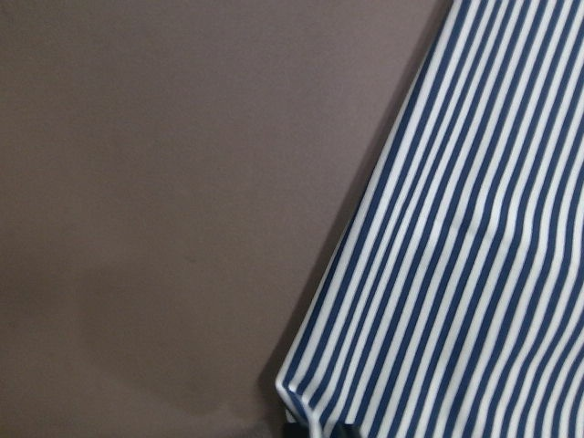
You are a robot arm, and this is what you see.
Question: What's the depth of point (74, 193) in this frame (cm)? Reply in plain English.
Answer: The camera is separated from point (74, 193) by 15.2 centimetres.

Question: depth from camera for point (319, 79)
[cm] Reply in plain English.
Answer: Looking through the camera, point (319, 79) is about 15.8 centimetres away.

Question: Calculate the distance from point (399, 388) to point (74, 193). [cm] Reply in plain English.
Answer: The segment joining point (399, 388) and point (74, 193) has a length of 13.8 centimetres.

Question: Depth estimate for point (526, 74), please. [cm] Reply in plain English.
Answer: Point (526, 74) appears at a camera distance of 16.4 centimetres.

Question: Has point (117, 305) got more than 7 centimetres of space between it and the camera?
Answer: Yep.

Question: Guess how far point (399, 388) is from the lens. [cm] Reply in plain English.
Answer: In this image, the depth of point (399, 388) is roughly 15.8 centimetres.

